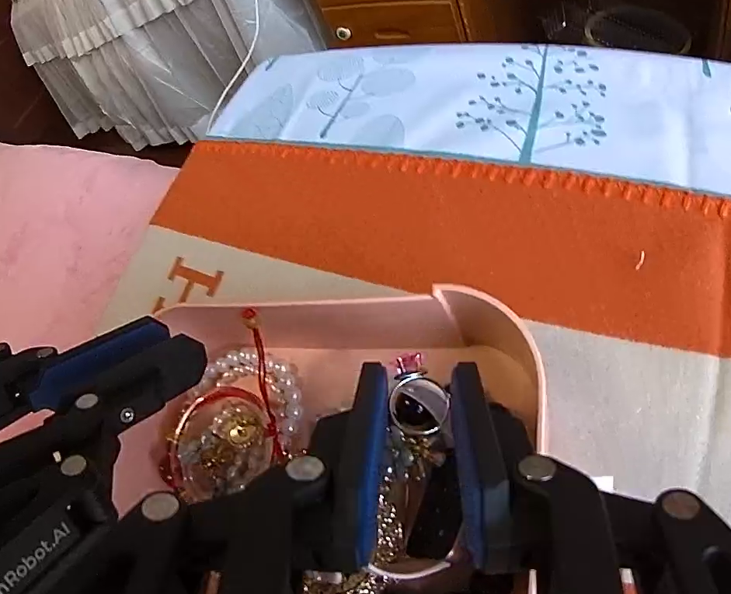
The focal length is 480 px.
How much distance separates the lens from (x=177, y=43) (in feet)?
3.534

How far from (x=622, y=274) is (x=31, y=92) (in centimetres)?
328.1

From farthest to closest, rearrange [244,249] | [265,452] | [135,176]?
[135,176]
[244,249]
[265,452]

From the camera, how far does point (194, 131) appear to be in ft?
4.533

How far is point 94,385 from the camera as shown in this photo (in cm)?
12.3

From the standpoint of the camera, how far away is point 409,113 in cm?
26.7

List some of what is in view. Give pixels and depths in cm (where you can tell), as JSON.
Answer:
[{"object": "pink tray", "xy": [533, 363], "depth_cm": 13.2}, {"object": "watch", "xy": [416, 410], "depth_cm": 16.6}, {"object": "silver chain", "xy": [388, 526]}]

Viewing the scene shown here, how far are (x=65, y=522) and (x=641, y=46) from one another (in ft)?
3.539

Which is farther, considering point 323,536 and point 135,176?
point 135,176

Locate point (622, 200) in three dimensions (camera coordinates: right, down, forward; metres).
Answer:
(0.115, -0.042, 0.189)

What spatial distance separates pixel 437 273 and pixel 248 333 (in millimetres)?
88

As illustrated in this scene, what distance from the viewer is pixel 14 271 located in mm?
652

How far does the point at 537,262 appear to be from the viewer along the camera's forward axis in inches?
7.62

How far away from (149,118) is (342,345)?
1.540 m

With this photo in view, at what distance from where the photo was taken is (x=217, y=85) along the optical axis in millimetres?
1198

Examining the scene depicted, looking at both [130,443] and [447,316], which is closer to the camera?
[447,316]

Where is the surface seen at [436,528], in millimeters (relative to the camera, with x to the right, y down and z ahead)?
(21, 75, 139)

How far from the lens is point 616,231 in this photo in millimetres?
184
